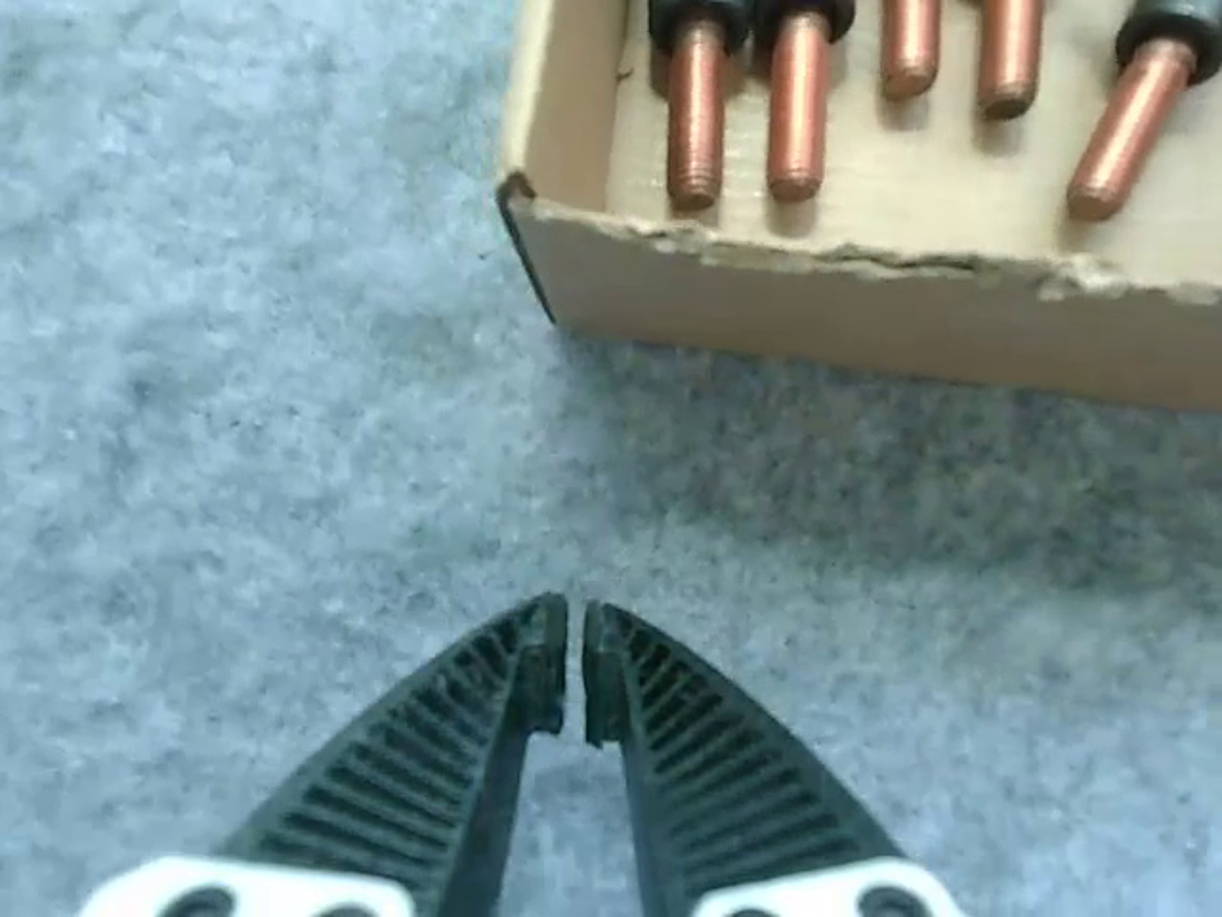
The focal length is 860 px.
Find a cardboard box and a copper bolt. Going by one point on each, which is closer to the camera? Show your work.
Cardboard box: at (936, 262), depth ≈ 10.0 cm
Copper bolt: at (1148, 90), depth ≈ 14.3 cm
Depths: 10.0 < 14.3
Closer: cardboard box
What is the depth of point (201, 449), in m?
0.150
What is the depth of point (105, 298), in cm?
15.7
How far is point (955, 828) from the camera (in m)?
0.134
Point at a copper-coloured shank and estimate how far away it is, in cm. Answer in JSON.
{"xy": [697, 62], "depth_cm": 14.8}
